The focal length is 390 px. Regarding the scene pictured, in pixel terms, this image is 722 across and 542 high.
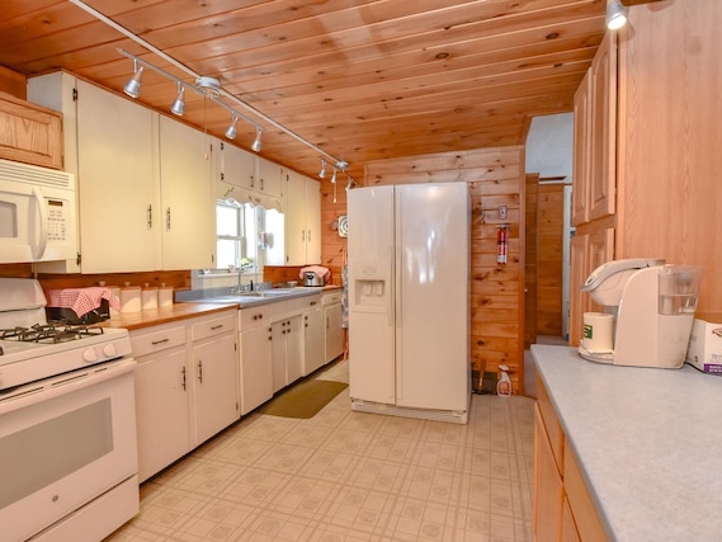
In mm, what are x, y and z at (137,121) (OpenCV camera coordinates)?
(-1380, -926, 2381)

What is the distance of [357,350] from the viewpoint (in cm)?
307

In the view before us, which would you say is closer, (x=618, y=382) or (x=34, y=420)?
(x=618, y=382)

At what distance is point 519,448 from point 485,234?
178 centimetres

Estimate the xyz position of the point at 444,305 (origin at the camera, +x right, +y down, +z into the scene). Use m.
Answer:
(0.61, 0.25, 2.83)

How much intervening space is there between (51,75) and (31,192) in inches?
27.6

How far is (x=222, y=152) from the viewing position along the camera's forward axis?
314 centimetres

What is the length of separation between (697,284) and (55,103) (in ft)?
9.61

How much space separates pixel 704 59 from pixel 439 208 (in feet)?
5.28

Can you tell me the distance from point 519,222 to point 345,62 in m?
2.11

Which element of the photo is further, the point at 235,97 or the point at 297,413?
the point at 297,413

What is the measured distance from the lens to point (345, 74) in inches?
83.4

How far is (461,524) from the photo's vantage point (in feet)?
5.99

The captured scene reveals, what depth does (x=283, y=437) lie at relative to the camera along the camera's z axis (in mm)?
2699

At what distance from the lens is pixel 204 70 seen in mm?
2052

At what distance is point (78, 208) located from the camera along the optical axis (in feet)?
6.72

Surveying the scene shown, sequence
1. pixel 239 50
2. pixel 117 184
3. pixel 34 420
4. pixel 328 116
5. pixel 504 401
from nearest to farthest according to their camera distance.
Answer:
pixel 34 420 < pixel 239 50 < pixel 117 184 < pixel 328 116 < pixel 504 401

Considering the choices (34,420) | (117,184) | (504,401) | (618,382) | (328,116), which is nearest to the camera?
(618,382)

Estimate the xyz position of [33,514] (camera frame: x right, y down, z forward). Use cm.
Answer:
(-120, 90, 142)

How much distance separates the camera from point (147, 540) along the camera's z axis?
174 centimetres

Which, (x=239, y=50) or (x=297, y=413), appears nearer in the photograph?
(x=239, y=50)

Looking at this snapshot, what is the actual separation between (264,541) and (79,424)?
941mm

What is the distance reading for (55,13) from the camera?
1565 millimetres
